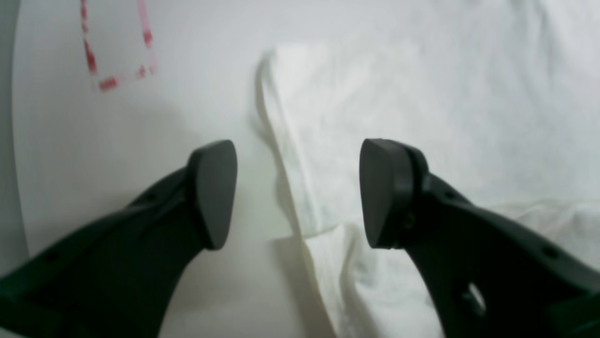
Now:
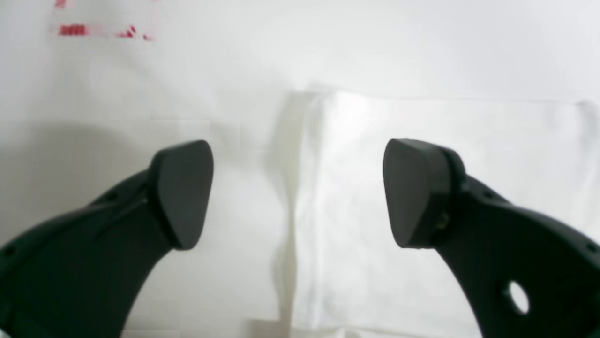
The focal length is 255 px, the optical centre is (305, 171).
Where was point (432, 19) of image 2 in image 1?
out of view
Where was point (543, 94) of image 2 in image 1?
out of view
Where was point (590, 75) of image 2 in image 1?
out of view
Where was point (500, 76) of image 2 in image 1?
out of view
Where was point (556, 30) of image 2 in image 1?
out of view
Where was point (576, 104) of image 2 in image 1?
out of view
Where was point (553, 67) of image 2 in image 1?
out of view
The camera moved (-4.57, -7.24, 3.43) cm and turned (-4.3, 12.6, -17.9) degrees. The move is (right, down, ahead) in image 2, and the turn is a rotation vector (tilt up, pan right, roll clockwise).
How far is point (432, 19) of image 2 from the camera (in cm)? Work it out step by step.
Same point in image 1: out of view, so can't triangulate
Estimated depth ≈ 18.8 cm
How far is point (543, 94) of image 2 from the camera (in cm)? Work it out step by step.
Same point in image 1: out of view, so can't triangulate
Estimated depth ≈ 18.3 cm
